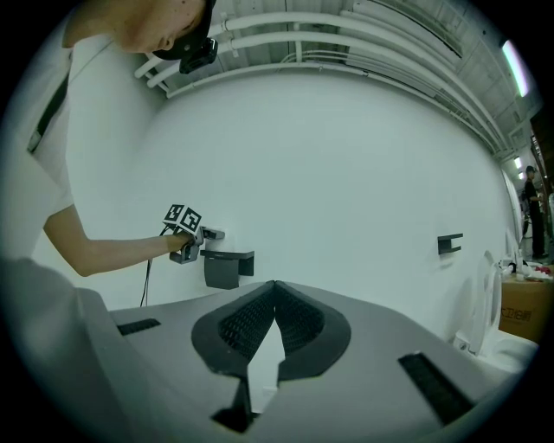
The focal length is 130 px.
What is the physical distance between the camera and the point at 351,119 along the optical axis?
1.971 ft

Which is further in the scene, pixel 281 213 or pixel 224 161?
pixel 224 161

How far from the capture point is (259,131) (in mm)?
607

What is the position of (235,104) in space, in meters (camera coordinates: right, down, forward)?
(-0.285, -0.773, 0.682)

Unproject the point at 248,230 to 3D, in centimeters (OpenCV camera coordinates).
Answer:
(-11.6, 4.2, 50.4)

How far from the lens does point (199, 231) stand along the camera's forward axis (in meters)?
0.324

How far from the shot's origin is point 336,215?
49.3 cm

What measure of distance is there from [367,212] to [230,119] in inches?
34.71

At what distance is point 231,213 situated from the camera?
0.523 m

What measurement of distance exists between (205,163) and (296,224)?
54.3 centimetres

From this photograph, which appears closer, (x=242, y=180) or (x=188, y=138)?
(x=242, y=180)

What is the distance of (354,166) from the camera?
20.93 inches

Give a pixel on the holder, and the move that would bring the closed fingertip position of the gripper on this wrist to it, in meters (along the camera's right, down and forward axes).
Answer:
[228,265], offset (-0.150, 0.091, 0.281)

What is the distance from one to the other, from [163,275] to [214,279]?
0.366 meters

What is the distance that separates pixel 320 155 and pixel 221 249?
0.581 metres

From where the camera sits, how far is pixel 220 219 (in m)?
0.521

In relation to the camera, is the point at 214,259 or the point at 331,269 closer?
the point at 214,259

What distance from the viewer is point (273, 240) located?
0.490 meters
